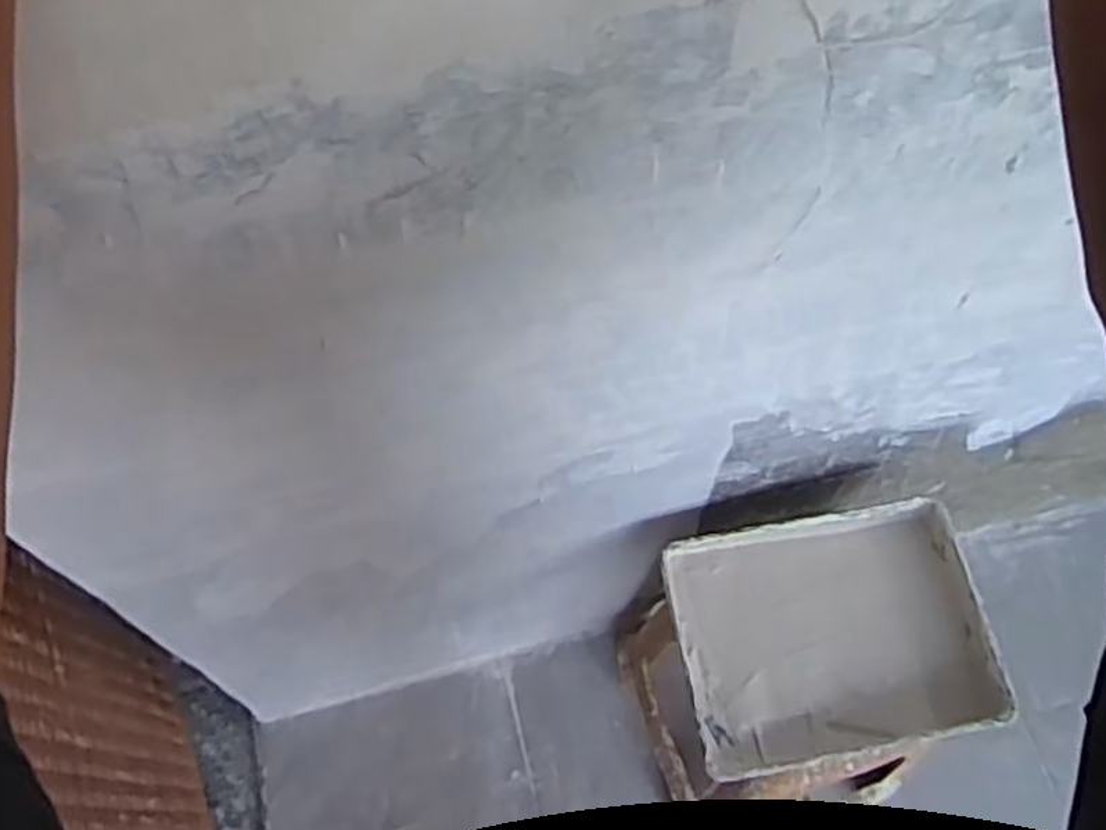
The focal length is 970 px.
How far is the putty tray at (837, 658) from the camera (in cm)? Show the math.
Edge pixels: (684, 667), (979, 604)
Physical size ≈ 35.7 cm
Size in pixels = √((979 − 684)² + (667 − 604)²) = 302 px
Distance from the camera = focal length × physical size / size in pixels = 970 × 35.7 / 302 = 114.7 cm
